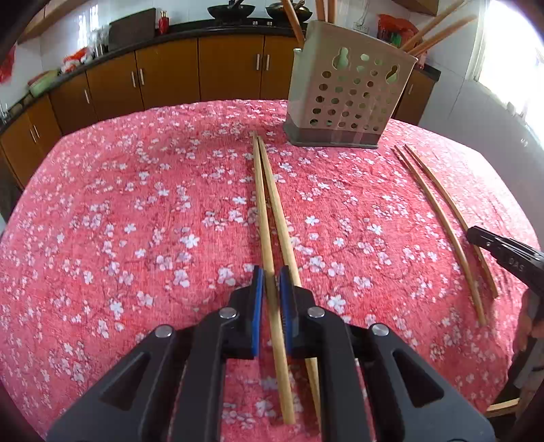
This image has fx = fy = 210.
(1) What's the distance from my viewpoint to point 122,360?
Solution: roughly 4.6 centimetres
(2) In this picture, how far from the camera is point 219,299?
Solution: roughly 11.7 centimetres
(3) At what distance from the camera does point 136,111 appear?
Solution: roughly 99.5 centimetres
